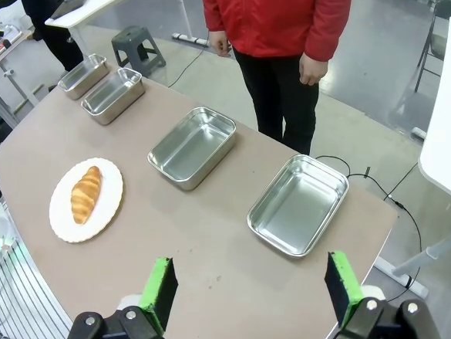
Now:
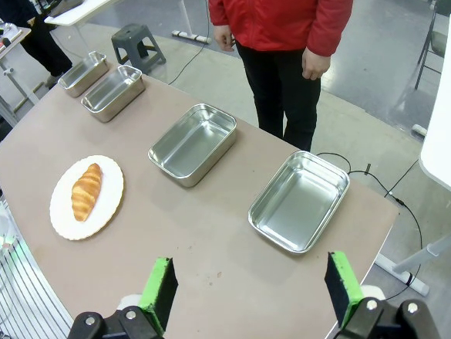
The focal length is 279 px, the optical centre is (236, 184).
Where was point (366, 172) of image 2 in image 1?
[365, 175]
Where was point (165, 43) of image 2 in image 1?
[165, 46]
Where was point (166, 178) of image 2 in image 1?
[165, 181]
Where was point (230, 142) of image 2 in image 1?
[229, 145]
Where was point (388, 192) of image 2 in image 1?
[388, 195]
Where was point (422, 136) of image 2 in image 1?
[422, 139]
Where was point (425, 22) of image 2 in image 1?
[425, 25]
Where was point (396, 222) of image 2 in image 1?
[395, 225]
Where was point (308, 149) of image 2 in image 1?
[307, 152]
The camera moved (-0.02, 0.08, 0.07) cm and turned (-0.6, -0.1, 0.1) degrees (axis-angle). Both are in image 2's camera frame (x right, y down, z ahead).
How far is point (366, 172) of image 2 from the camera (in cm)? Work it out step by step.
Same point in image 1: (365, 175)
Lens distortion: too large to triangulate
Depth by eye ≈ 153.7 cm
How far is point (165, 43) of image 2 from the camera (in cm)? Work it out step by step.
Same point in image 1: (165, 46)
Lens distortion: too large to triangulate
Depth by eye ≈ 253.0 cm
